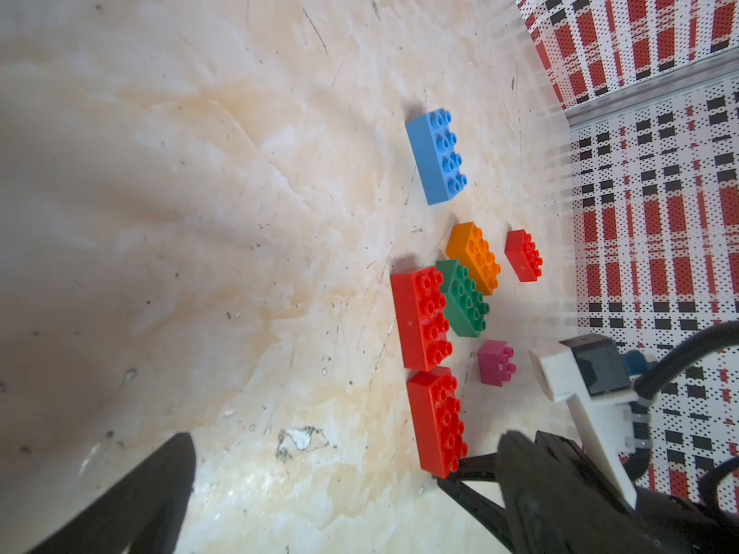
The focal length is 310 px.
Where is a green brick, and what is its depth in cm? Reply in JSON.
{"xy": [466, 311], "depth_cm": 25.5}
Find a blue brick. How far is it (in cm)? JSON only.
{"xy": [431, 141], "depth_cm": 23.6}
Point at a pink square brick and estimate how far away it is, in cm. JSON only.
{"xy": [496, 367], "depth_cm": 29.9}
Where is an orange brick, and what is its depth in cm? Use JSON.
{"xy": [468, 249], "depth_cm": 26.6}
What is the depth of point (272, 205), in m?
0.15
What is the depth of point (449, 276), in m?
0.24
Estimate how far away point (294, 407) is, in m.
0.16
